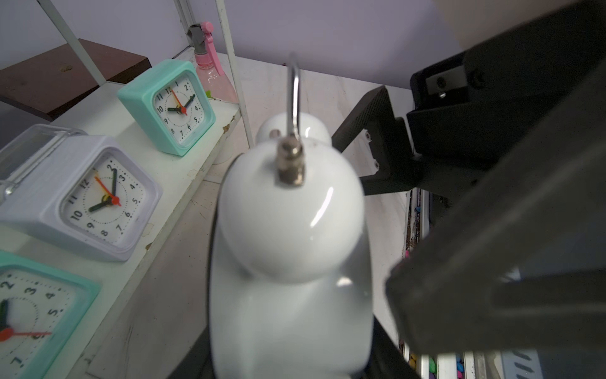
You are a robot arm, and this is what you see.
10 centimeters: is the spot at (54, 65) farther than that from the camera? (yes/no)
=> Yes
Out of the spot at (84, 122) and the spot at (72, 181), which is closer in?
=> The spot at (72, 181) is the nearer one.
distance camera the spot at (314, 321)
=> It's 5.3 centimeters away.
